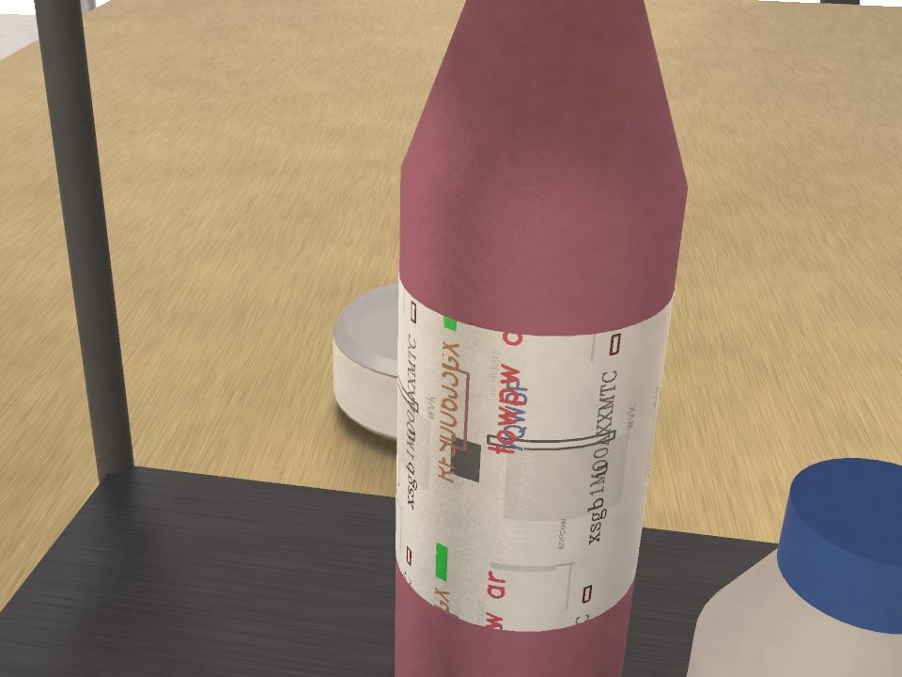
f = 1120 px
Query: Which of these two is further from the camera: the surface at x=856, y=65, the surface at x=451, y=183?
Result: The surface at x=856, y=65
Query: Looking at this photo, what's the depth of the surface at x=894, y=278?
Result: 579 mm
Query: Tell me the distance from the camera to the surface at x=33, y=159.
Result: 704 mm
